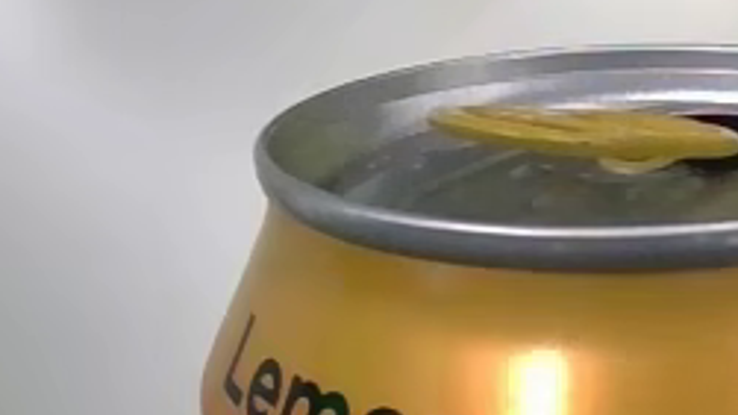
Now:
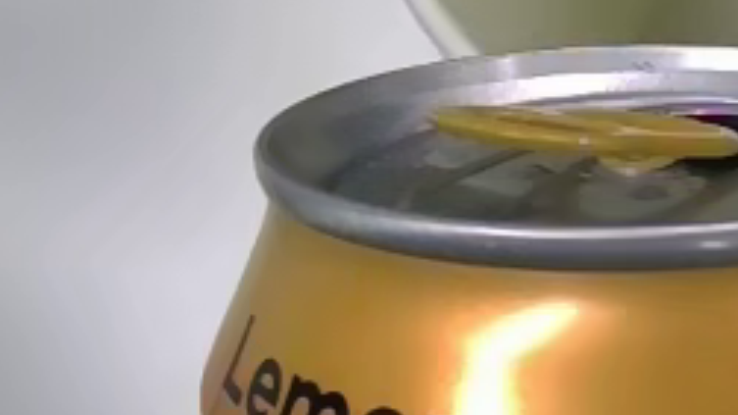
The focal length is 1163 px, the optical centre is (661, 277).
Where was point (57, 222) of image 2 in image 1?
[186, 141]
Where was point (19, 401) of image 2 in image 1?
[107, 320]
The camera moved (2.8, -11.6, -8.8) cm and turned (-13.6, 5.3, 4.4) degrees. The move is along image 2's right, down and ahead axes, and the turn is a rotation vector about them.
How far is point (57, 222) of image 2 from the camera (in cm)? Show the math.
Same point in image 1: (186, 141)
Lens distortion: small
With the camera's turn undone = (186, 141) rotated by (13.6, -5.3, -4.4) degrees = (2, -119)
Shift in y = -119 - 222 = -341 px
Pixels from centre = -119 - 277 = -396 px
Depth = (focal length * move down - pixels from centre * move ahead) / shift = (1163 * (-11.6) - (-396) * (-8.8)) / (-341) = (-13490.8 - 3484.8) / (-341) = -16975.6 / (-341) = 49.8 cm
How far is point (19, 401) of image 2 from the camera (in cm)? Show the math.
Same point in image 1: (107, 320)
Lens distortion: too large to triangulate
Depth ~ 48.1 cm
